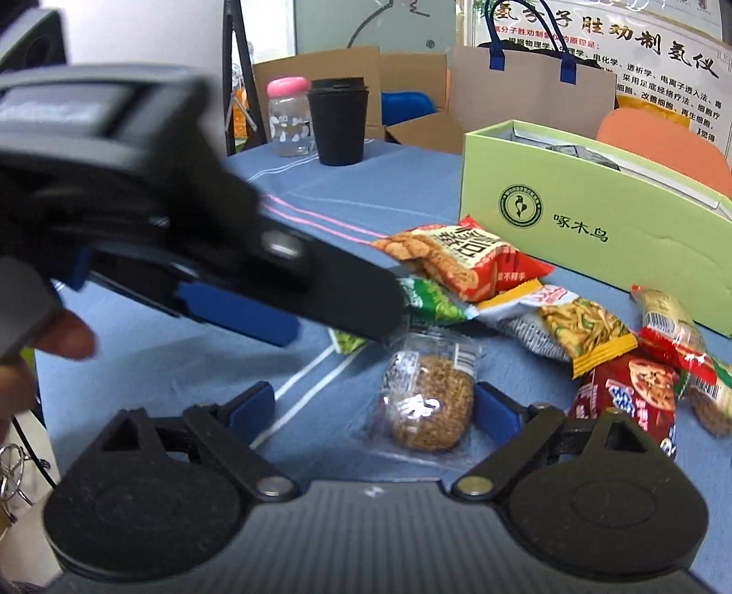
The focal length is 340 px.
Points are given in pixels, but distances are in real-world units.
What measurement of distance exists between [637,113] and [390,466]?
789 millimetres

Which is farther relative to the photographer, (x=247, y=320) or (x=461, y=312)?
(x=461, y=312)

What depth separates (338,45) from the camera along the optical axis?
113.9cm

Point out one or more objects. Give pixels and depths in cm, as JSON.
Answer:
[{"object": "pink-lidded jar", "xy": [289, 116], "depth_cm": 47.1}, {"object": "yellow strip-snack packet", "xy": [581, 329], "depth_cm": 14.6}, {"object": "pea bag", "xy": [427, 301], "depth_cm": 17.5}, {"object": "black cup", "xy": [338, 121], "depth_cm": 41.5}]

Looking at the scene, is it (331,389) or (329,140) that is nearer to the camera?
(331,389)

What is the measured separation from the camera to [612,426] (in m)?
0.074

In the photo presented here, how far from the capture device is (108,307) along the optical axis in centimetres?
22.6

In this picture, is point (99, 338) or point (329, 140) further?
point (329, 140)

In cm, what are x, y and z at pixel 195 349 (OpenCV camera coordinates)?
(-11.5, 2.7, 19.1)

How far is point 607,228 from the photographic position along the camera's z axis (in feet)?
0.690

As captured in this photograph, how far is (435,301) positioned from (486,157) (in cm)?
14.0

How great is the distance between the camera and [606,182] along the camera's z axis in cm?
19.3

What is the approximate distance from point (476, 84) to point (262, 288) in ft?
2.911

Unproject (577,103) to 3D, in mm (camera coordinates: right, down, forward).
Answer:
(469, -479, 595)

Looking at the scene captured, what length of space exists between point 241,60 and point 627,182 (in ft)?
2.533

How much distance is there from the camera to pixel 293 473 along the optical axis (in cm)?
13.2

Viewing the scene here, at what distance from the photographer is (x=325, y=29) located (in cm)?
111.8

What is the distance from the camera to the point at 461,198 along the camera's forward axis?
0.889 ft
